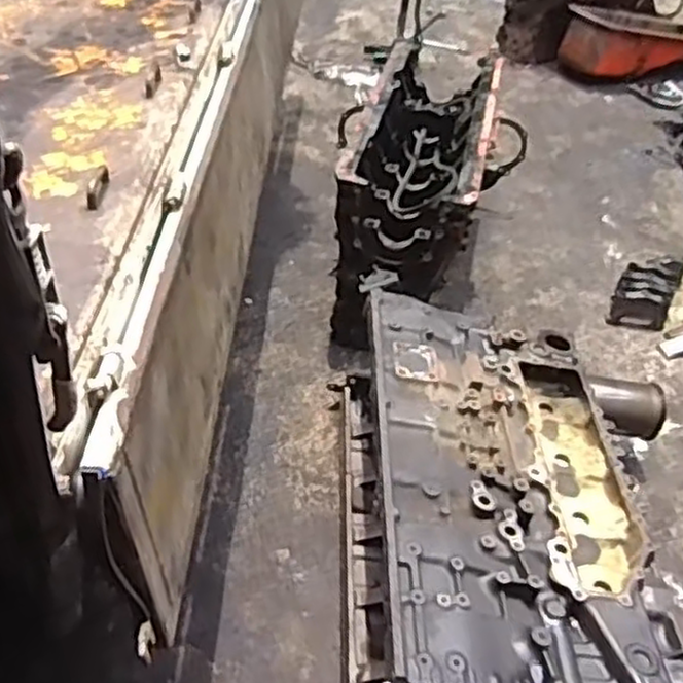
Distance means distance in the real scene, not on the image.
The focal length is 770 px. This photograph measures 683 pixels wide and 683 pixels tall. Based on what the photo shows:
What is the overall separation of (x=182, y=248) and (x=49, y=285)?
1.776 feet

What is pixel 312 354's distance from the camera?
2.193 m

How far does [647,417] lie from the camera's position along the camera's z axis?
185.9 centimetres

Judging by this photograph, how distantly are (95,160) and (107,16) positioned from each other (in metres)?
0.623

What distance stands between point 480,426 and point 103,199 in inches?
33.18

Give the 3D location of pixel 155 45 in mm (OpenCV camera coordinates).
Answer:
(-376, -591, 1560)

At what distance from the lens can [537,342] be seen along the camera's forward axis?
1837mm

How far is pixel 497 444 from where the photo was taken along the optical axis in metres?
1.514

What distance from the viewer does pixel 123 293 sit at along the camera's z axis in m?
0.998

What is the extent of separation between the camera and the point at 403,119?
2388 mm

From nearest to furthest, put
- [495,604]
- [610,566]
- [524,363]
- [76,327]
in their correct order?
[76,327], [495,604], [610,566], [524,363]

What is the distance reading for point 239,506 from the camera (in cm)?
176.0

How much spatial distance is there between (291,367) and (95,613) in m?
0.872

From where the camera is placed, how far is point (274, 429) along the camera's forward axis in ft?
6.444

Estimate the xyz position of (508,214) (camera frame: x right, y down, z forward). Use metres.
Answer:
(0.597, -0.457, 2.867)

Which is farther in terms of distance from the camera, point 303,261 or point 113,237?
point 303,261

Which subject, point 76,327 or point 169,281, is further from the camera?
point 169,281

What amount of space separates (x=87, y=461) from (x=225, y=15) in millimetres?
1290

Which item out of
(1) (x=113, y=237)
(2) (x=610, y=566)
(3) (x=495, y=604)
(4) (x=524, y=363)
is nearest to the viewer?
(1) (x=113, y=237)

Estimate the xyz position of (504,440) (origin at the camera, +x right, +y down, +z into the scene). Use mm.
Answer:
(315, 196, 1527)

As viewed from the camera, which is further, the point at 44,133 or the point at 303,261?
the point at 303,261

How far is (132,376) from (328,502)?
3.172 feet

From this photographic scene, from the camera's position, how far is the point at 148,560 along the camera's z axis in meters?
0.945
